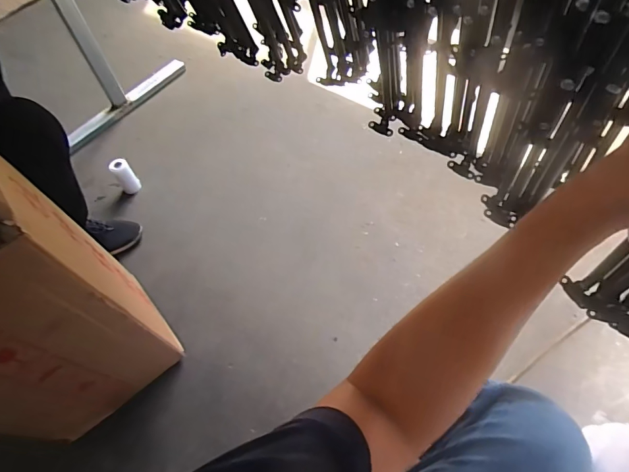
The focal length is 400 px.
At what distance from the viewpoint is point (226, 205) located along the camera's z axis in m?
1.197

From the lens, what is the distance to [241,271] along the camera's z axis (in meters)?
1.023

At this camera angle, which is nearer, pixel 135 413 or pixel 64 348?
pixel 64 348

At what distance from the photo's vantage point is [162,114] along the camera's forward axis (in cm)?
139.0

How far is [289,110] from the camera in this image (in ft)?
4.686

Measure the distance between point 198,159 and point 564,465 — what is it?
1.221m

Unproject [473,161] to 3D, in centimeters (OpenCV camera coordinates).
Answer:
(18.4, -8.6, 46.6)

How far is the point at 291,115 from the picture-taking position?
1.420 meters

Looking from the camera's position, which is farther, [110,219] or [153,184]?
[153,184]

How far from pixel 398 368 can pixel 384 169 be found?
1075 mm

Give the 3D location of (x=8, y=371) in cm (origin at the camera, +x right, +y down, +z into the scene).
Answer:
(-46.0, 20.3, 60.3)

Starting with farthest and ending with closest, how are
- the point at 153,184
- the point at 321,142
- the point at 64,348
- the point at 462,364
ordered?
the point at 321,142 > the point at 153,184 > the point at 64,348 > the point at 462,364

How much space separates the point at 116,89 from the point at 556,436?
1.410 meters

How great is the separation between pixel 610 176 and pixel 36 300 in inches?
25.49

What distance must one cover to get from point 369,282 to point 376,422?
79.1 cm

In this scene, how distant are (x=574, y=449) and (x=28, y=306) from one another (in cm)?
68.0

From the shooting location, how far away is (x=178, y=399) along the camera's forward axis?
910mm

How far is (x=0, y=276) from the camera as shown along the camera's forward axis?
1.554ft

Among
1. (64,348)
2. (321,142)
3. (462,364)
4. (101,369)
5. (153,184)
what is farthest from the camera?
(321,142)

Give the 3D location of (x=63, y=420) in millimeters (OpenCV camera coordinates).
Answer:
(-476, 349, 762)

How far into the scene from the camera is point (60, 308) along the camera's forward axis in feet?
1.952

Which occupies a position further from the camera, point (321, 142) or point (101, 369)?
point (321, 142)

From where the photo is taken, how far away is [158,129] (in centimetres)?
136.0
